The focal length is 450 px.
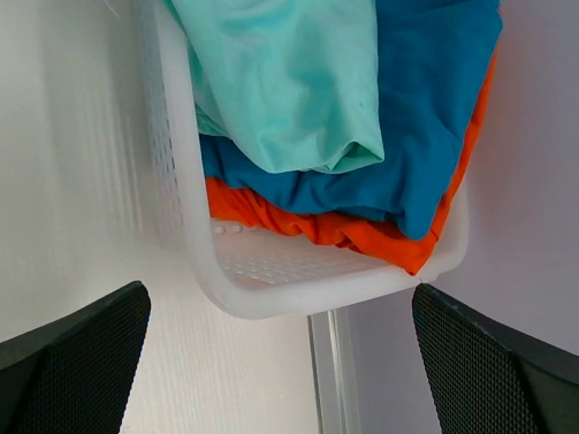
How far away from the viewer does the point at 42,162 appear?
0.255 metres

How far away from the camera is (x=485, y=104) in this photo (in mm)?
329

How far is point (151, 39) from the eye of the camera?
25.7 centimetres

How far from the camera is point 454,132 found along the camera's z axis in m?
0.293

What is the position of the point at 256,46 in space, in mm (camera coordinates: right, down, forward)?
(-21, -107, 288)

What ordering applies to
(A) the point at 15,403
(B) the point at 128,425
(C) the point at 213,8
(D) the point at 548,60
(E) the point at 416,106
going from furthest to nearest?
(D) the point at 548,60 > (E) the point at 416,106 > (B) the point at 128,425 > (C) the point at 213,8 > (A) the point at 15,403

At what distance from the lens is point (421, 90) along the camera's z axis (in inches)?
12.16

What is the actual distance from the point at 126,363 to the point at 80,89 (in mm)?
205

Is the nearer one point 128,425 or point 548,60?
point 128,425

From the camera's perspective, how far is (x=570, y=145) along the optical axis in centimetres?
31.9

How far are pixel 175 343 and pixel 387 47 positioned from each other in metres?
0.263

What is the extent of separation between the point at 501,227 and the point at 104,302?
1.049 feet

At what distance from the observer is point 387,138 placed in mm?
299

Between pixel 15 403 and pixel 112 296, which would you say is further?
pixel 112 296

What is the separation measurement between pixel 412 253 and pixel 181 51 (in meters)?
0.186

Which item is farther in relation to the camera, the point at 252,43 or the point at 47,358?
the point at 252,43

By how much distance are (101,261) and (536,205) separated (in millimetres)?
308

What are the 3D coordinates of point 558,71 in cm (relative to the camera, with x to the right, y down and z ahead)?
(19.1, -10.3, 32.4)

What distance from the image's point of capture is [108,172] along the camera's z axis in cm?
28.0

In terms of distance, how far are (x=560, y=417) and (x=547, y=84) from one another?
32.2cm

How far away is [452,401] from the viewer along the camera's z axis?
116 millimetres

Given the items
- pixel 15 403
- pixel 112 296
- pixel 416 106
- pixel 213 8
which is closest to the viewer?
pixel 15 403

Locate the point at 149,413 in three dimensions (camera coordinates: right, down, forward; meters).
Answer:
(-0.088, 0.124, 0.276)
